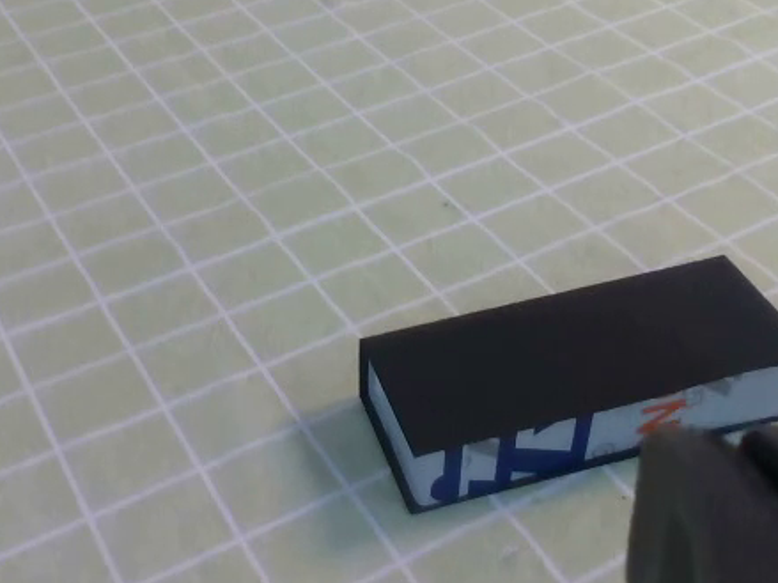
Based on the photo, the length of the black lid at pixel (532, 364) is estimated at 16.3 centimeters.
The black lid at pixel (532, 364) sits 42.2 centimeters from the camera.
